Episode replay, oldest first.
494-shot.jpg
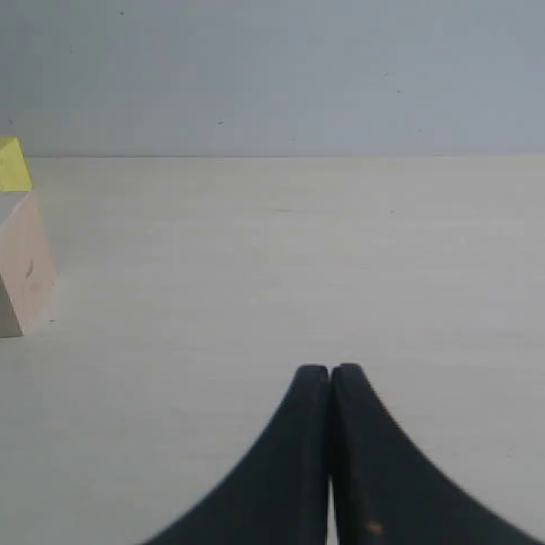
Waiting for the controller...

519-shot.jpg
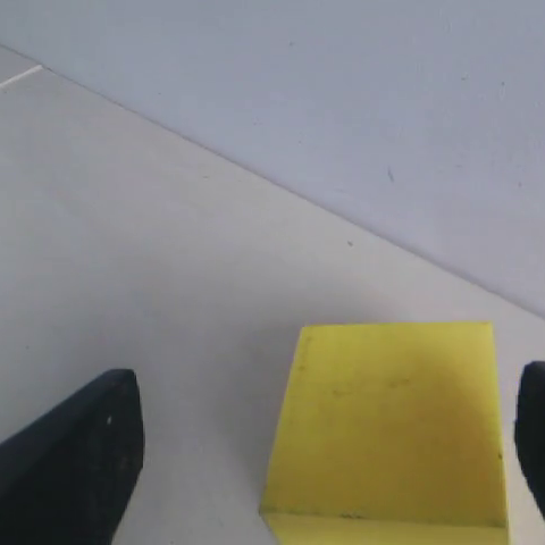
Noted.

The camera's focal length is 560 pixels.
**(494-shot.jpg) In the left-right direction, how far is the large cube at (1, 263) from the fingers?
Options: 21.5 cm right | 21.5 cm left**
21.5 cm left

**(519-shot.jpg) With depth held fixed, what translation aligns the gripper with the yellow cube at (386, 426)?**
1.4 cm right / 1.5 cm down

